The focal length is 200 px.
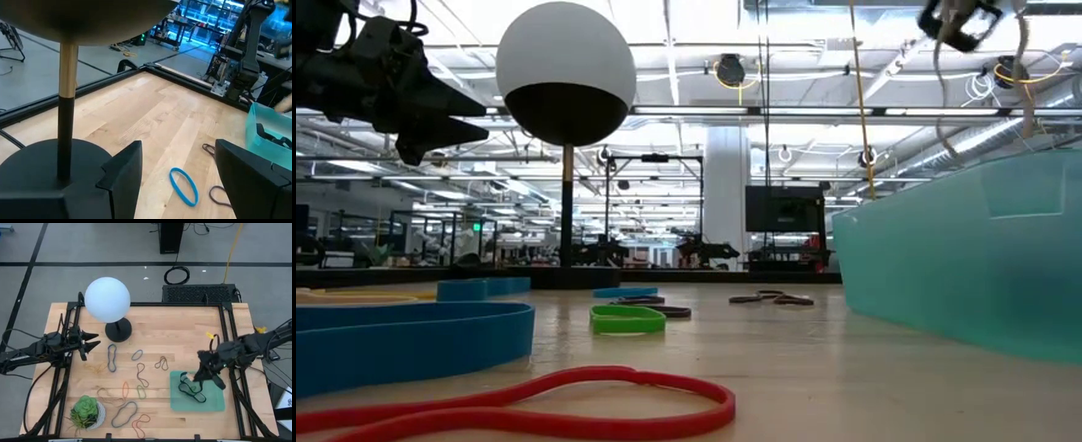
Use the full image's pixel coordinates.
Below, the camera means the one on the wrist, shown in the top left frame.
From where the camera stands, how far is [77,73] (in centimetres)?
275.7

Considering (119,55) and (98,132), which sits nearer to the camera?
(98,132)

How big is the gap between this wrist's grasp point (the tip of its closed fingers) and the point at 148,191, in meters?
0.219

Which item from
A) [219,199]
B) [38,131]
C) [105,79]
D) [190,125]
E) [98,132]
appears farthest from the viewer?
[105,79]

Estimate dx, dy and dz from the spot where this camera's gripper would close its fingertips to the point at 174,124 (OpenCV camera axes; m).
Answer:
(0.057, 0.018, 0.390)

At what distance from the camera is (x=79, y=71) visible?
2817 millimetres

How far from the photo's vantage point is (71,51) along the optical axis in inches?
6.89

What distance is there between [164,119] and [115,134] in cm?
15.0

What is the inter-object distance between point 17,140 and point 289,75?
4.198ft

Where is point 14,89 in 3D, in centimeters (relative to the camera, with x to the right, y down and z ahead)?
(-131.8, -19.9, 206.5)

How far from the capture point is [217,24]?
14.783 feet

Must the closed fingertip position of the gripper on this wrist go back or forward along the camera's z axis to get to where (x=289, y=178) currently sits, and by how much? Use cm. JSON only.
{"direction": "back", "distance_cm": 4.9}

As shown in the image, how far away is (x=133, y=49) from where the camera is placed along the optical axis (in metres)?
4.704

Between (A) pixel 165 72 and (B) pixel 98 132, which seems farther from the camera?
(A) pixel 165 72

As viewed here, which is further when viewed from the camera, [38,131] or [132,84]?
[132,84]

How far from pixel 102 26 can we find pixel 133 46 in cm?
512.2

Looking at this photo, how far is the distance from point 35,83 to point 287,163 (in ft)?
8.008

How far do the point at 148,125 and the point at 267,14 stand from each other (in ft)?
2.045

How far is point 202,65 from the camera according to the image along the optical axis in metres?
4.349

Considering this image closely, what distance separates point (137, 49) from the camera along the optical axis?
4.829 metres

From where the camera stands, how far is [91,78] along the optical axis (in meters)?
2.735

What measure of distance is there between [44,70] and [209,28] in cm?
374.8

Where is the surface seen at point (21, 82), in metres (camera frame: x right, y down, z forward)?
(-1.345, -0.293, 2.217)

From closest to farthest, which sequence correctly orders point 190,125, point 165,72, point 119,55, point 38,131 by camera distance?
point 38,131 → point 190,125 → point 165,72 → point 119,55

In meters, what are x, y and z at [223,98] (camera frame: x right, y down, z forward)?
(0.287, -0.042, 0.716)

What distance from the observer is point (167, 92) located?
66.7 centimetres

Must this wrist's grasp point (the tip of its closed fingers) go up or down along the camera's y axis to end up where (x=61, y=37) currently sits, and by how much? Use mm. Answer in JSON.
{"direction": "up", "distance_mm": 67}
